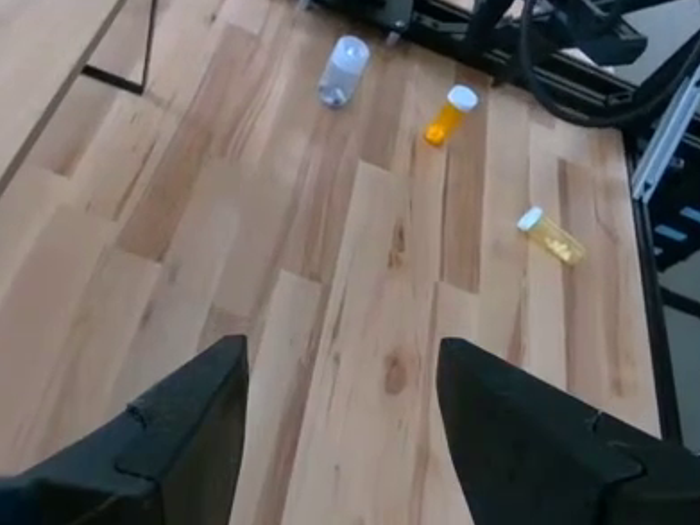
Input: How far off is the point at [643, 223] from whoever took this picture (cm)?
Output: 66.5 cm
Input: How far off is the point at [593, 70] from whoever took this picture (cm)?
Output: 73.8 cm
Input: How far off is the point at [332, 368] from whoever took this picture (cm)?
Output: 44.0 cm
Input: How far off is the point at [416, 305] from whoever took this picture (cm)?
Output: 49.7 cm
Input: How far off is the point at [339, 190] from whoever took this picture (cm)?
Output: 52.8 cm
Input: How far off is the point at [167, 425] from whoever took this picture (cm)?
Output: 6.8 cm
